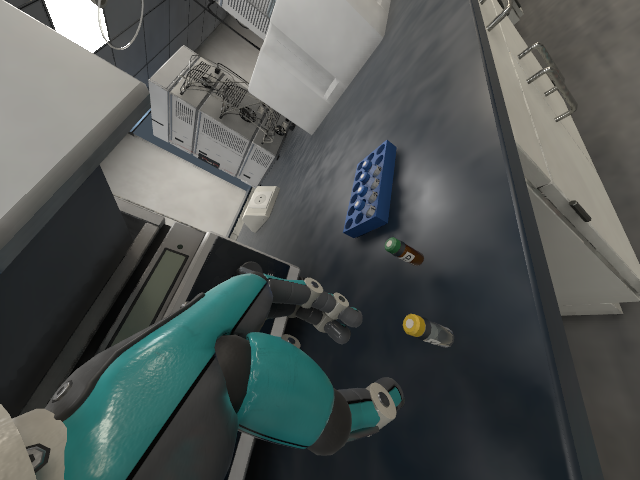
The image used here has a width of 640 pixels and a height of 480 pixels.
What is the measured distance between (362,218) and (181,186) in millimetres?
4122

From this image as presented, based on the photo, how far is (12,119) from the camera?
0.090 metres

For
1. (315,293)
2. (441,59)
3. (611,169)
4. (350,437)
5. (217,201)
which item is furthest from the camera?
(217,201)

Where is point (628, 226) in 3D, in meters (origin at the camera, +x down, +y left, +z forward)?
(-0.038, -0.859, 0.644)

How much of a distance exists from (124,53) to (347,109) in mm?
3813

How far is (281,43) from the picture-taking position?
636 millimetres

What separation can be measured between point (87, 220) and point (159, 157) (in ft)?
14.247

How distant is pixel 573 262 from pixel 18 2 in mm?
3311

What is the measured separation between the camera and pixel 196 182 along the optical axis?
378.2cm

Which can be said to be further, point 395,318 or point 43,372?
point 43,372

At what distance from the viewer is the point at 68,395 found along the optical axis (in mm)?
37

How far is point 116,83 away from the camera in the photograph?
113mm

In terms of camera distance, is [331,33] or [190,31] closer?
[331,33]

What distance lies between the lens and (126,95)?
0.114m

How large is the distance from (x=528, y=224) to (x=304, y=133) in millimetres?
1016

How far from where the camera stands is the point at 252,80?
28.28 inches

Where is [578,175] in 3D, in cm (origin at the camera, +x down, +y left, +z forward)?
(-12.6, -50.5, 45.2)

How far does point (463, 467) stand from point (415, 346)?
6.0cm

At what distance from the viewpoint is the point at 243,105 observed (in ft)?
5.000

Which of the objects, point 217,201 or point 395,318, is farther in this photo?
point 217,201

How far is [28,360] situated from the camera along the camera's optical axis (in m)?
0.177

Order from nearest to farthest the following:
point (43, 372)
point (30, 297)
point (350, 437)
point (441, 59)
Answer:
point (350, 437), point (30, 297), point (43, 372), point (441, 59)

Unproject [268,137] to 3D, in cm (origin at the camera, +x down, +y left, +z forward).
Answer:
(-68.7, 34.5, 155.2)
